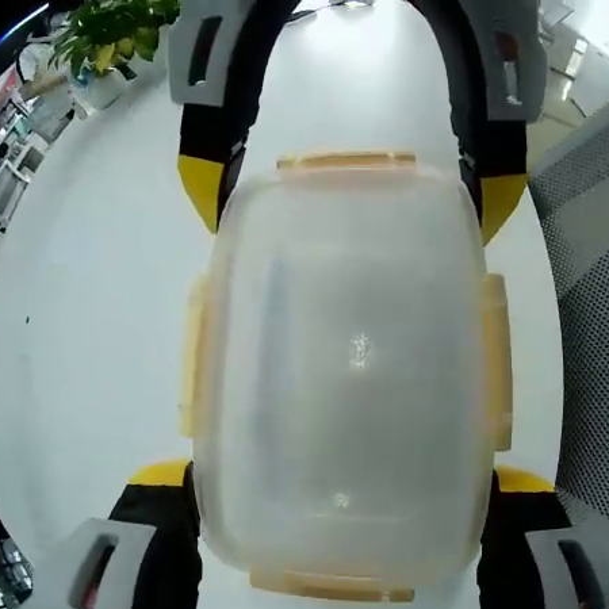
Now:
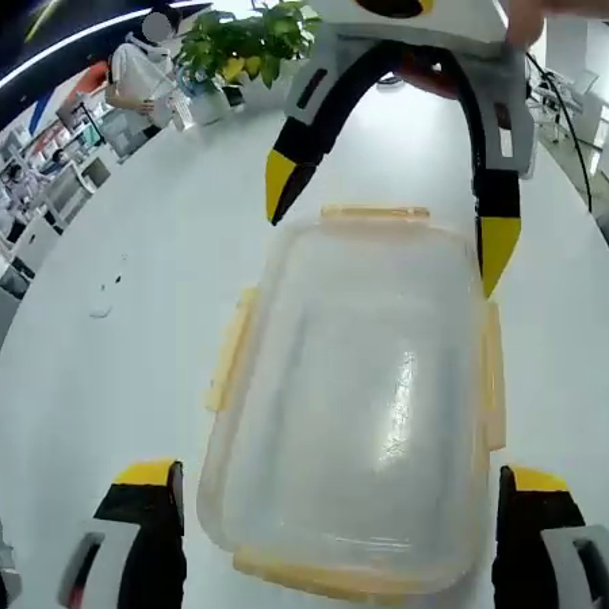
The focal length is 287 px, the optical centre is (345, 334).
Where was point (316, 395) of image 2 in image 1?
[144, 441]
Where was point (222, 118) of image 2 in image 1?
[121, 95]
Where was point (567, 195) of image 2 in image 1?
hidden
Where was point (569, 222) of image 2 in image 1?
hidden
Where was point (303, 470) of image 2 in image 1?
hidden
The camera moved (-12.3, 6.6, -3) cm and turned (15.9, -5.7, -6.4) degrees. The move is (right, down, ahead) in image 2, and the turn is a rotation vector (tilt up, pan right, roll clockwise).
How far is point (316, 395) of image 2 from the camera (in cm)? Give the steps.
Match in image 1: (144, 441)
Lens distortion: too large to triangulate
Depth by eye: about 17.9 cm
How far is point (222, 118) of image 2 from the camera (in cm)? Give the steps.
Match in image 1: (121, 95)
Lens distortion: too large to triangulate
Depth by eye: about 57.2 cm
